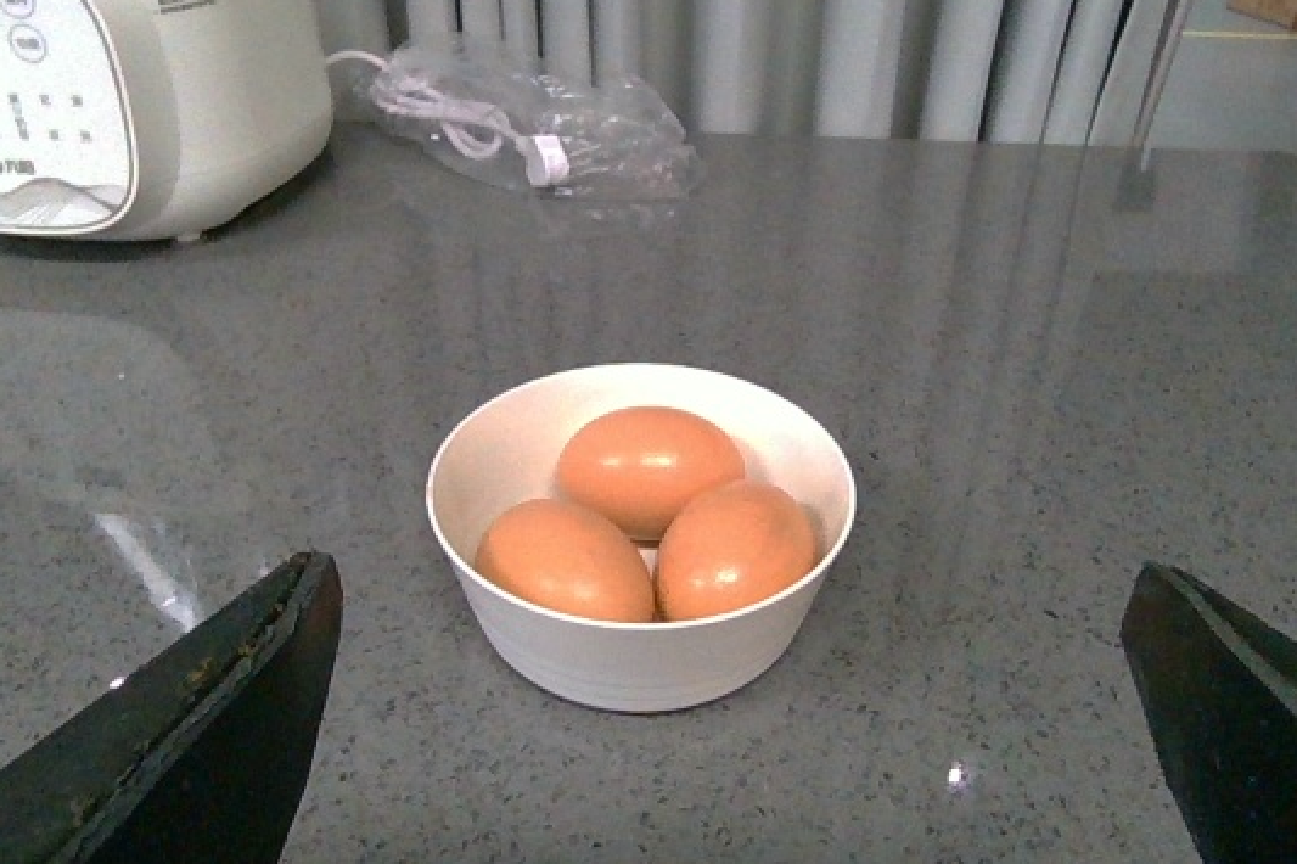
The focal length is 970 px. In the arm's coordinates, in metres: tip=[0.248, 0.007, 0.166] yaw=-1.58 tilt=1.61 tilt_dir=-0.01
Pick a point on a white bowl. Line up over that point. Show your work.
White bowl: at (638, 670)
Where the gripper would land: below the image
Offset right in the image ≈ -0.010 m
Offset up in the image ≈ 0.099 m
Image right, in the arm's axes = (cos(yaw), sin(yaw)) = (cos(-1.58), sin(-1.58)) = (-0.009, -1.000)
Image up, in the arm's axes = (-sin(yaw), cos(yaw)) = (1.000, -0.009)
Move = offset right × image right + offset up × image up = -0.010 × (-0.009, -1.000) + 0.099 × (1.000, -0.009) = (0.099, 0.009) m
Goal = tip + move = (0.248, 0.007) + (0.099, 0.009) = (0.347, 0.016) m
Length of the move = √(0.099² + 0.009²) = 0.099 m
Lined up to begin with (within 0.02 m)? 0.099 ≥ 0.02, so no
